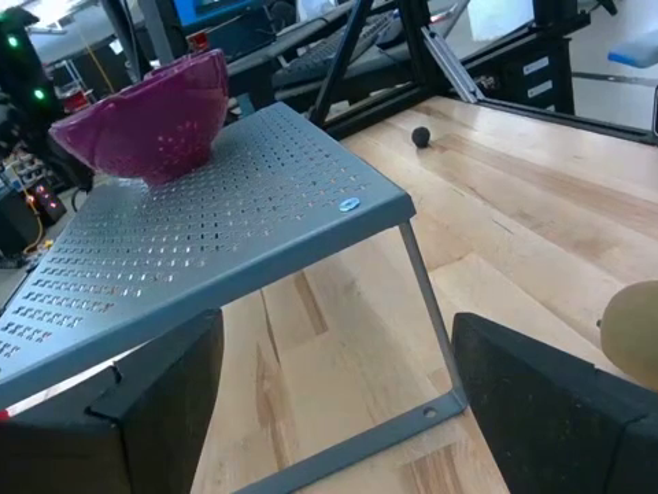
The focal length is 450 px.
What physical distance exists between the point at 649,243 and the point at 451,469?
218mm

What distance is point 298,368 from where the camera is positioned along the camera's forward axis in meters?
0.33

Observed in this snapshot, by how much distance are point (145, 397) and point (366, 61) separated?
83.3cm

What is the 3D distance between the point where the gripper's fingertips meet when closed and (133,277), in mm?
126

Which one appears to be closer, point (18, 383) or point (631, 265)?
point (18, 383)

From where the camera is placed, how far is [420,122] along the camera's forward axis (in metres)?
0.65

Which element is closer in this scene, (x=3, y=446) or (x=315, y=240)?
(x=3, y=446)

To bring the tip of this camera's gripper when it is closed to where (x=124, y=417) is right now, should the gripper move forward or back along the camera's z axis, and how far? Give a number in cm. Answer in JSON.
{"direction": "back", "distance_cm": 5.3}

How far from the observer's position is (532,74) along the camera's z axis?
0.84 m

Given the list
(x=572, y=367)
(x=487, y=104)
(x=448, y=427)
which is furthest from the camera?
(x=487, y=104)

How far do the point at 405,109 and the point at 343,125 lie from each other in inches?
4.12

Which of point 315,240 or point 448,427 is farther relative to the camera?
point 448,427

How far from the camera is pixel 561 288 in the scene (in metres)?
0.31

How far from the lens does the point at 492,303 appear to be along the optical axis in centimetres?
32.0

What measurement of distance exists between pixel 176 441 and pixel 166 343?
1.8 centimetres

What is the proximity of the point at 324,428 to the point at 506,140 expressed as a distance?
39.5cm

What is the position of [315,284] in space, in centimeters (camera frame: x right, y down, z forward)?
(-1.3, 3.4, 40.4)

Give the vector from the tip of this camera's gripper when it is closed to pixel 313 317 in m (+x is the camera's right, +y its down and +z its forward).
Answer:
(-0.016, 0.039, 0.259)

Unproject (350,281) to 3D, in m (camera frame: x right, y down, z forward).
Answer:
(0.018, 0.031, 0.390)

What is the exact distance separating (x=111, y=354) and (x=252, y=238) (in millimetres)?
72

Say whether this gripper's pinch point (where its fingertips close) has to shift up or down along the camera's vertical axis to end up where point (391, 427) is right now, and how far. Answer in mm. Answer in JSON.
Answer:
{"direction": "down", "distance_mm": 85}

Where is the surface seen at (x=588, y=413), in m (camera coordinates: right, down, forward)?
(0.037, 0.024, 0.066)

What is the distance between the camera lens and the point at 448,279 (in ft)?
1.17

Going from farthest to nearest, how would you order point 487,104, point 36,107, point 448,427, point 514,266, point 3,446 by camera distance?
1. point 487,104
2. point 36,107
3. point 514,266
4. point 448,427
5. point 3,446

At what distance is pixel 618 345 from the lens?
0.23 m

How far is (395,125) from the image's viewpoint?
67.6 centimetres

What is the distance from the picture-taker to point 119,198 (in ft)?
1.08
